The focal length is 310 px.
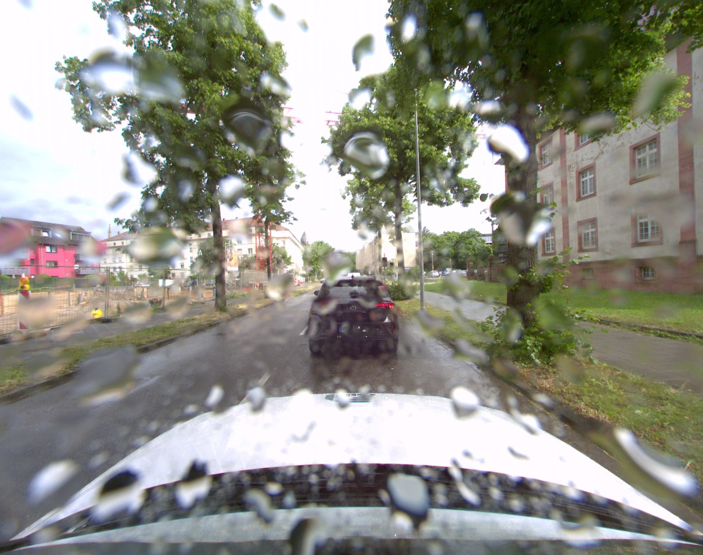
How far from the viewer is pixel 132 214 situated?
1080cm

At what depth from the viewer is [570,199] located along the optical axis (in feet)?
69.1

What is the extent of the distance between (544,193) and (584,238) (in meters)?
19.4

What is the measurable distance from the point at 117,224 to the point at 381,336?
406 inches

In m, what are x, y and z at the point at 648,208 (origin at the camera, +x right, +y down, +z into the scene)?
(15.04, -3.44, 15.90)

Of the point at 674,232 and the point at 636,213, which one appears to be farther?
the point at 636,213

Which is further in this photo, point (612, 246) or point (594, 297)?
point (612, 246)

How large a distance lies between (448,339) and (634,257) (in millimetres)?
16246

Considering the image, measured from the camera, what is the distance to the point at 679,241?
14.4m

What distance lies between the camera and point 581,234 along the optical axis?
20285mm

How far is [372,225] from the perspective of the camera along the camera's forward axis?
28.3 meters

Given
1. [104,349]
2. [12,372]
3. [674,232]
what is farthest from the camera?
[674,232]

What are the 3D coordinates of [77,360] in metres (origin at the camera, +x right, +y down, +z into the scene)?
(-5.15, 1.53, 5.66)

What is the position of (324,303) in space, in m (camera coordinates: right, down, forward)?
(-0.51, 0.47, 5.53)

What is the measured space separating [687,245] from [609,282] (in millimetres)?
4575

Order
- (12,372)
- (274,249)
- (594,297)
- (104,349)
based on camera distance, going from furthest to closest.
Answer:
(274,249) > (594,297) > (104,349) > (12,372)

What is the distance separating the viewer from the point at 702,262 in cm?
1351

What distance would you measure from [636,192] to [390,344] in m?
18.6

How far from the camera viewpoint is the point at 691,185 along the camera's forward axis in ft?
45.3

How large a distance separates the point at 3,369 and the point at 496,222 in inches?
348

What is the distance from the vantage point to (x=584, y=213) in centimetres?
2000

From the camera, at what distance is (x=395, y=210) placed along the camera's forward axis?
58.5 ft

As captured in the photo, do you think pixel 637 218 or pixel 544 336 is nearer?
pixel 544 336
